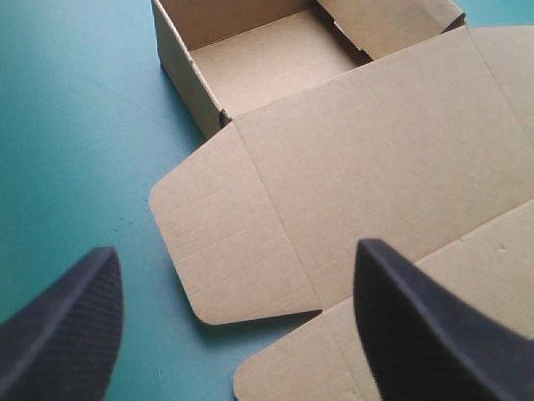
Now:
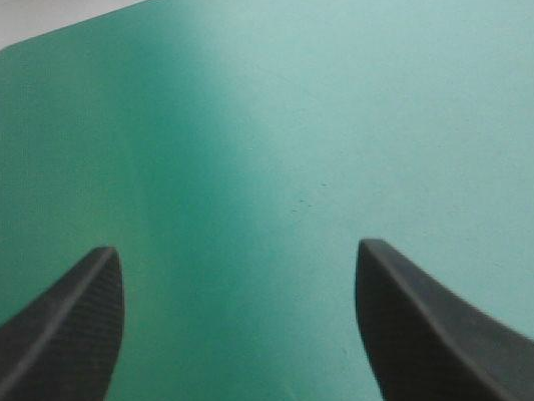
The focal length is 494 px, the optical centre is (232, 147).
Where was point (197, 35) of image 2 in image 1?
[10, 38]
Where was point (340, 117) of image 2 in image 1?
[163, 130]
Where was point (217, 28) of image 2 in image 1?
[34, 32]
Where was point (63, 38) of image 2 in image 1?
out of view
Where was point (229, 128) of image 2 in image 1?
[47, 143]
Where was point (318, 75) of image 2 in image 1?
[141, 87]
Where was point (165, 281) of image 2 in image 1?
out of view
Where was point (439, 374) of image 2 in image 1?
on the gripper
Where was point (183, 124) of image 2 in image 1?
out of view
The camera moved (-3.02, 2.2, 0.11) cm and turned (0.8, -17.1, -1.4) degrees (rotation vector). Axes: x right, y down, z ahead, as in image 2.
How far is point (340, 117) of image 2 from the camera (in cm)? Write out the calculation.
Same point in image 1: (163, 130)
Lens distortion: small
Without the rotation = (163, 130) rotated by (-0.8, 17.1, 1.4) degrees = (312, 137)
Shift in x = 312 - 340 = -28 px
Pixels from centre = 312 - 232 = 80 px
Depth = (focal length * move right - pixels from centre * move ahead) / shift = (494 * (-3.02) - 80 * 0.11) / (-28) = (-1491.88 - 8.8) / (-28) = -1500.68 / (-28) = 53.6 cm
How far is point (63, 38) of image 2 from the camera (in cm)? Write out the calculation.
Same point in image 1: out of view, so can't triangulate
Depth ~ 75.4 cm
